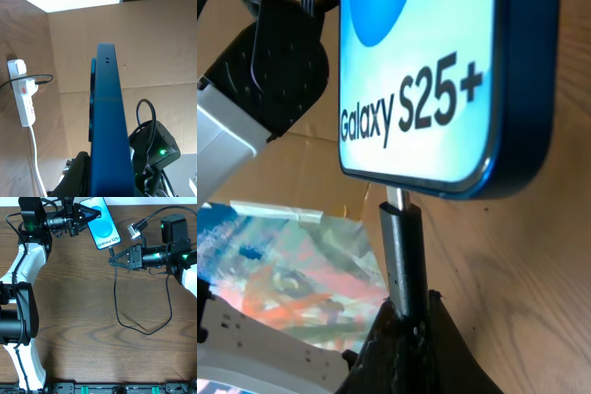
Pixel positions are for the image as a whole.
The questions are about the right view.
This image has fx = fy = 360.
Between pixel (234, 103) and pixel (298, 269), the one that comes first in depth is pixel (234, 103).
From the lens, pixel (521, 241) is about 40.0 centimetres away.
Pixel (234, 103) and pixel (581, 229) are 30.8 centimetres apart.
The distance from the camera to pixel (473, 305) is 46.5 centimetres.
